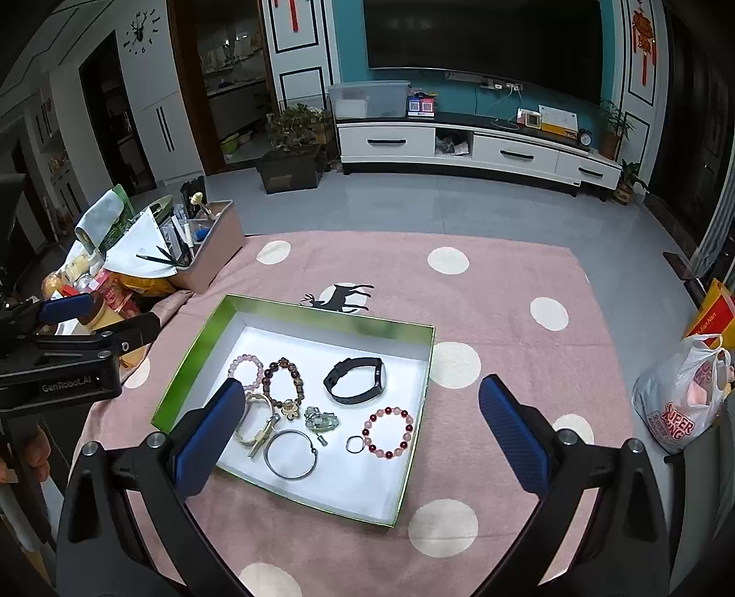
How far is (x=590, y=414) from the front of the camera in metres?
0.258

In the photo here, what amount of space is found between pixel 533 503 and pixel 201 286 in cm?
60.7

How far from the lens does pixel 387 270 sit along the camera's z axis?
1.547 feet

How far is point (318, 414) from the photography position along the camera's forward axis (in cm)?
30.3

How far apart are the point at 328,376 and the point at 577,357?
35.3 cm

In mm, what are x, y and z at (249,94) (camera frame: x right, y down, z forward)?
(-1420, -2545, 2646)

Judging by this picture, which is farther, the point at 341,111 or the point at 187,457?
the point at 341,111

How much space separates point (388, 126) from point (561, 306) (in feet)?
5.028

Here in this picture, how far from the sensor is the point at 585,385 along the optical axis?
0.288 m

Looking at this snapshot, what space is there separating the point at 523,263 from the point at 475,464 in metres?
0.361

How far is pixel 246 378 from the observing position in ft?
1.140

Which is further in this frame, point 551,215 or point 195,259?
point 551,215

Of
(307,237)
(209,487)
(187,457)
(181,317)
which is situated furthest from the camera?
(307,237)

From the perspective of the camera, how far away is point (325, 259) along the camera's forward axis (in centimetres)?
50.4

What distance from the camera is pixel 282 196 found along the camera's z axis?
1700 mm

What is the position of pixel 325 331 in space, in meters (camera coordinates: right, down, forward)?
(-0.048, 0.042, 0.353)

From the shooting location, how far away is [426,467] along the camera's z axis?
0.850ft
